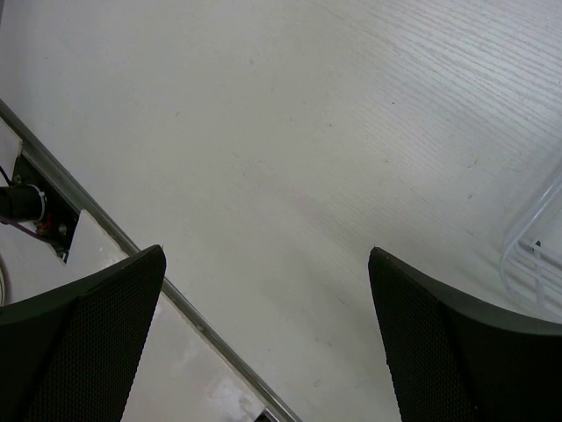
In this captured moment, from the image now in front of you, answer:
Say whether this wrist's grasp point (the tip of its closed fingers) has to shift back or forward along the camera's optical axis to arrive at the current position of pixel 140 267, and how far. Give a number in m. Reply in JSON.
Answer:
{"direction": "back", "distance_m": 0.026}

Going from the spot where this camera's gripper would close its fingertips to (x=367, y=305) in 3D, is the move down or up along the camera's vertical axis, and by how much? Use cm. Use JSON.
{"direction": "down", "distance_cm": 7.3}

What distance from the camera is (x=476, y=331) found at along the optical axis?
0.222 feet

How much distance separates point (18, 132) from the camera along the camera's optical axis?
622 millimetres

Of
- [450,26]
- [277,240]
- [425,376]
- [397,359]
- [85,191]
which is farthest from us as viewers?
[85,191]

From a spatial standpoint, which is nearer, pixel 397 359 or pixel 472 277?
pixel 397 359

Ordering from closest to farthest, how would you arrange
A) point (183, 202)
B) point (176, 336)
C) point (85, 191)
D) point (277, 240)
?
point (277, 240) < point (183, 202) < point (176, 336) < point (85, 191)

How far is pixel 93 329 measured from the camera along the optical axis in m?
0.093

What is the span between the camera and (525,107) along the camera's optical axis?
26.3 cm

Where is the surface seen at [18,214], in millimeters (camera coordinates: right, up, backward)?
(-421, 3, -545)

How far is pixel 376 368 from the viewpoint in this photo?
1.150ft

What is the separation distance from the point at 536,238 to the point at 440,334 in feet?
0.817

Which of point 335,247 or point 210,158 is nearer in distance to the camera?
point 335,247

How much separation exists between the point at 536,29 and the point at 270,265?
314mm

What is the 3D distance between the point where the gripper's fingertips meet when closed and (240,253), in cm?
27.0

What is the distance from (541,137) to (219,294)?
14.44 inches

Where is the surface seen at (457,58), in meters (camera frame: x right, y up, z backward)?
(0.145, 0.130, -0.280)

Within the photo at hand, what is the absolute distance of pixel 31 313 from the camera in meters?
0.076

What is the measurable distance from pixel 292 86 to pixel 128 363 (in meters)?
0.307

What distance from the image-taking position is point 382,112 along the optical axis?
1.032 feet

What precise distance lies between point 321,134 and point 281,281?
168 millimetres

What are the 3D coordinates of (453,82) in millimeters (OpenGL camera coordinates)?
(143, 111, -284)

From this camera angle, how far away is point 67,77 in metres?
0.533

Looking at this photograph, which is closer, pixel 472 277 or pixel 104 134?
pixel 472 277

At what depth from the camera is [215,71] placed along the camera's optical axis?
0.397 m

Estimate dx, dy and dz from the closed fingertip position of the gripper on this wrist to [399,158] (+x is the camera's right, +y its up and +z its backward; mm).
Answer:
(114, 69, -163)

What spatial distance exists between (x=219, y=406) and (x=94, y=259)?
301 mm
